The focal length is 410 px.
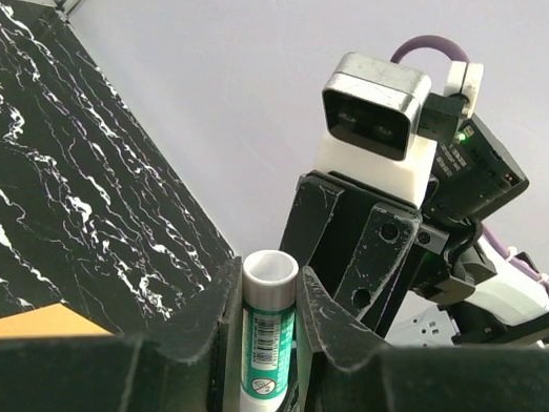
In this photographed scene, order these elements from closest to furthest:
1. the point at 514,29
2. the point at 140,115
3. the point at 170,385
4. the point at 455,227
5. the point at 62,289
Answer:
the point at 170,385, the point at 455,227, the point at 62,289, the point at 514,29, the point at 140,115

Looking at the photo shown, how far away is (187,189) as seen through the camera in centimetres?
82.0

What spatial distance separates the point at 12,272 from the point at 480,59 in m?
0.75

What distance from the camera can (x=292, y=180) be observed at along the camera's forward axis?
0.84 metres

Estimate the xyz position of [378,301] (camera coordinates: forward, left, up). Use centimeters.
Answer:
(20.1, -5.1, -4.7)

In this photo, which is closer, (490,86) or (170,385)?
(170,385)

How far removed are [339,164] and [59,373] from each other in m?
0.19

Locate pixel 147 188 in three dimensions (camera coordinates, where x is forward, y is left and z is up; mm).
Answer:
(718, 221, 30)

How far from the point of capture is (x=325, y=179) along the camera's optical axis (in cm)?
20.6

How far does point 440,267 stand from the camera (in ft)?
0.97

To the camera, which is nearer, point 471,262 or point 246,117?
point 471,262

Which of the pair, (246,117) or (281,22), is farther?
(246,117)

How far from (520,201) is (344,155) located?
0.68 m

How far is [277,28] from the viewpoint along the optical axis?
0.75 metres

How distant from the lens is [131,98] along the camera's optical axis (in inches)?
32.28

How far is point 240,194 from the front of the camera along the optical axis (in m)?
0.88

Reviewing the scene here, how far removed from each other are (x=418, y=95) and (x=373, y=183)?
1.91 inches

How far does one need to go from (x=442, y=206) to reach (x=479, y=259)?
98 mm

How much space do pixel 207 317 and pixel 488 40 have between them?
0.75 metres

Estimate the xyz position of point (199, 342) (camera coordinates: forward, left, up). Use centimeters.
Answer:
(7.6, 1.4, -2.6)

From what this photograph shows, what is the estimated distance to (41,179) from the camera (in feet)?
1.79

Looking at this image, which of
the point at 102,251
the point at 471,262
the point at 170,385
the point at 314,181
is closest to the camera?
the point at 170,385

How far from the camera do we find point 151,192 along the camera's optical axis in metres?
0.72
